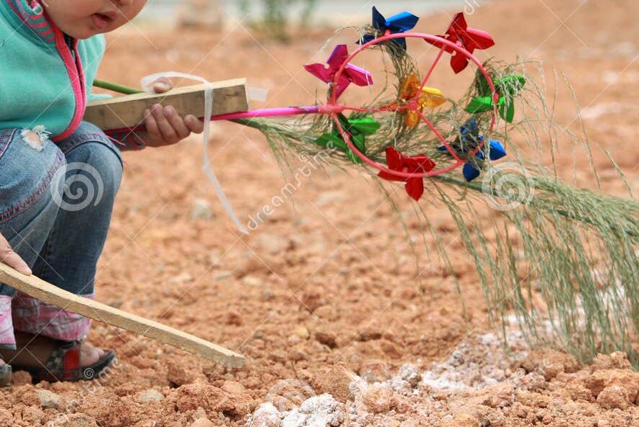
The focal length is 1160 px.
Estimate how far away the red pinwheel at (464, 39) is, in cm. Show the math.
Edges: (452, 70), (492, 38)
Real size ~ 8.9 cm
Size in the image = sqrt((492 - 452)**2 + (70 - 38)**2) = 51 px
Distance from the camera = focal length * real size / size in the image = 1160 * 8.9 / 51 = 202.4 cm
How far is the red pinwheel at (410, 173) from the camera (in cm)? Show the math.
Edges: (385, 149), (431, 170)
Real size ~ 9.0 cm
Size in the image = sqrt((431 - 385)**2 + (170 - 149)**2) = 51 px
Distance from the camera = focal length * real size / size in the image = 1160 * 9.0 / 51 = 204.7 cm
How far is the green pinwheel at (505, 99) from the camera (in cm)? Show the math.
Edges: (519, 74), (504, 121)
Real size ~ 8.7 cm
Size in the image = sqrt((519 - 504)**2 + (121 - 74)**2) = 49 px
Distance from the camera = focal length * real size / size in the image = 1160 * 8.7 / 49 = 206.0 cm
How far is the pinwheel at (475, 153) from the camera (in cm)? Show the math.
Edges: (463, 176), (503, 145)
Real size ~ 9.3 cm
Size in the image = sqrt((503 - 463)**2 + (176 - 145)**2) = 51 px
Distance from the camera = focal length * real size / size in the image = 1160 * 9.3 / 51 = 211.5 cm
